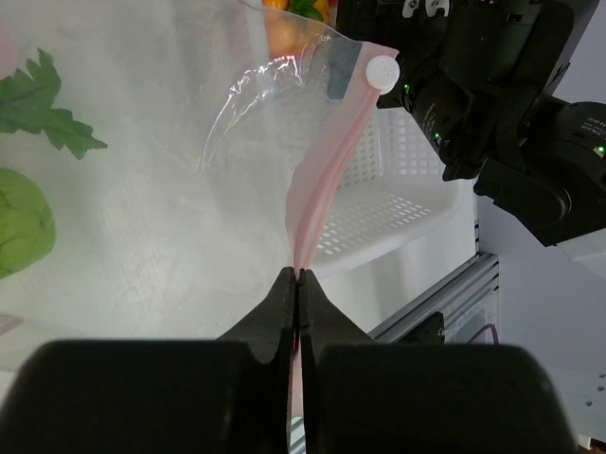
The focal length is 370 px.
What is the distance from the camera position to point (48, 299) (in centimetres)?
29.4

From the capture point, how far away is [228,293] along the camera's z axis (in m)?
0.392

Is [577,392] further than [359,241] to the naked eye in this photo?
Yes

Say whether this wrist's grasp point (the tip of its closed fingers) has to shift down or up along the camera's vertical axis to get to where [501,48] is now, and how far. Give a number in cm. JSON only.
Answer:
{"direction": "up", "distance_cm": 11.9}

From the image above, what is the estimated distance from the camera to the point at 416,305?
1.995 ft

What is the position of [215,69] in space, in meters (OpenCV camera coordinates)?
(-0.083, -0.150, 0.341)

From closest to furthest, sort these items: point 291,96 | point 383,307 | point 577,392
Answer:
point 291,96 → point 383,307 → point 577,392

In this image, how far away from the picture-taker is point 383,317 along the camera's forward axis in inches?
22.09

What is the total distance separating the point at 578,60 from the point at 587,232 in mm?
476

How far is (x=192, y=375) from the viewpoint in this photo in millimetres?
32

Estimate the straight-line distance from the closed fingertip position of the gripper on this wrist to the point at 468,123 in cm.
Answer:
16.3

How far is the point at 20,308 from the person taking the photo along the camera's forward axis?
284mm

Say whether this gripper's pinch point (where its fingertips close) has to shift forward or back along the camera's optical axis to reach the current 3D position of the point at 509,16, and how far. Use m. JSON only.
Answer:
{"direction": "forward", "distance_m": 0.038}

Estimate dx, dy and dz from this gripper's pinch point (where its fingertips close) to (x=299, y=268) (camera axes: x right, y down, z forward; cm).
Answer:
(0.0, -0.5, -1.1)

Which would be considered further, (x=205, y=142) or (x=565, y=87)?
(x=565, y=87)

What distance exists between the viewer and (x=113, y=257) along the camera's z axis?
317mm

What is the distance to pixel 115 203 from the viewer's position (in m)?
0.311

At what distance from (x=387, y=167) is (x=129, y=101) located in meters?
0.316

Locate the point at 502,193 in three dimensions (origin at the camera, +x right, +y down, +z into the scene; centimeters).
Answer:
(12.7, -2.4, 23.5)

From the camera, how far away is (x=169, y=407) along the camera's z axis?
0.031 metres

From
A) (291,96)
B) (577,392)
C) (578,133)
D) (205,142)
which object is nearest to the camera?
(578,133)

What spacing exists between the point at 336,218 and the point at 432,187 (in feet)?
0.430

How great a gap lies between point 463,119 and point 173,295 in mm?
291

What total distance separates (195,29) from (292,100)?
0.378 ft

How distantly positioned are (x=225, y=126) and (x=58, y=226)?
0.552ft

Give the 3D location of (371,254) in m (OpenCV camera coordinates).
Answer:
(0.066, 0.024, 0.363)
